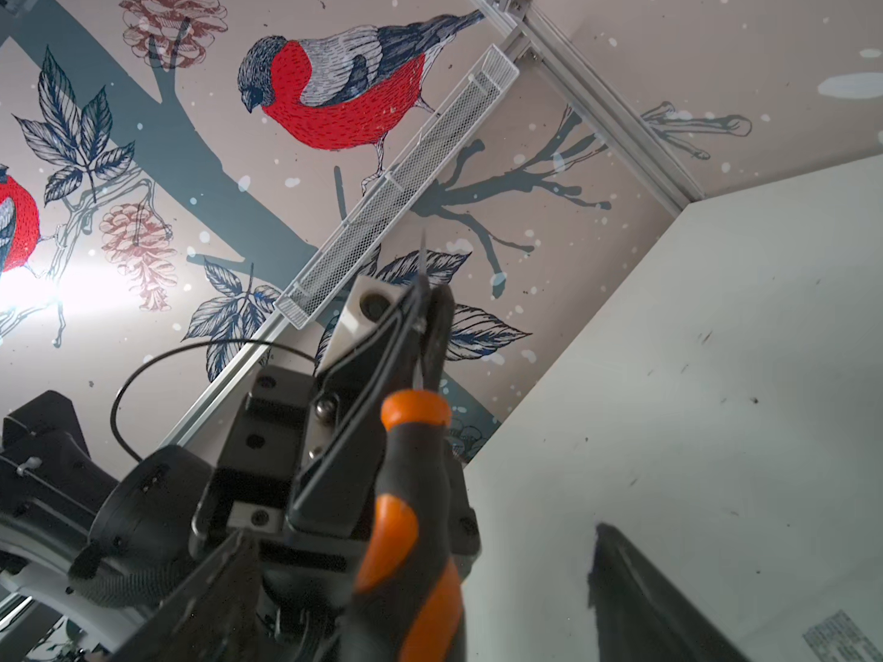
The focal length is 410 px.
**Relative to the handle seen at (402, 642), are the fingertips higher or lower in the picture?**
Higher.

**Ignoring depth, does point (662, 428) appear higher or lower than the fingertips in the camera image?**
Higher.

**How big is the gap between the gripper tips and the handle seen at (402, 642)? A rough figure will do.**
Approximately 2 cm.

